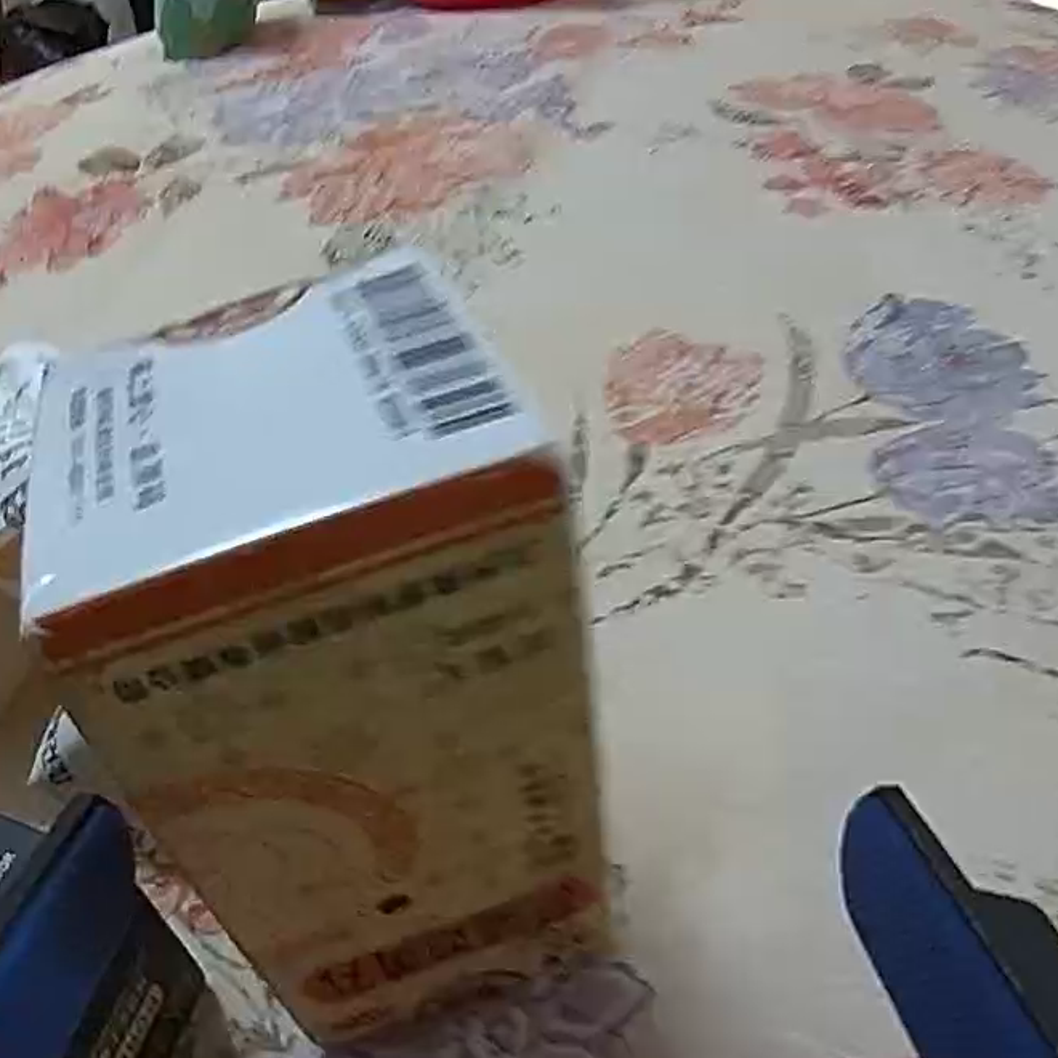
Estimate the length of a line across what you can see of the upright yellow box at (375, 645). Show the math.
Physical size ~ 5.0 cm
Edges: (85, 736), (579, 582)
Apparent size = sqrt((579 - 85)**2 + (736 - 582)**2) = 517 px
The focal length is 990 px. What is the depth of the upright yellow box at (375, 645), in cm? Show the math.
Distance = focal length * physical size / apparent size = 990 * 5.0 / 517 = 9.6 cm
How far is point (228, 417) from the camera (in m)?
0.095
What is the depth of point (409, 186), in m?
0.399
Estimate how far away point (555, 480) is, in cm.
8.7
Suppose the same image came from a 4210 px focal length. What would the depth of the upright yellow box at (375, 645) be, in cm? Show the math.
Distance = focal length * physical size / apparent size = 4210 * 5.0 / 517 = 40.7 cm
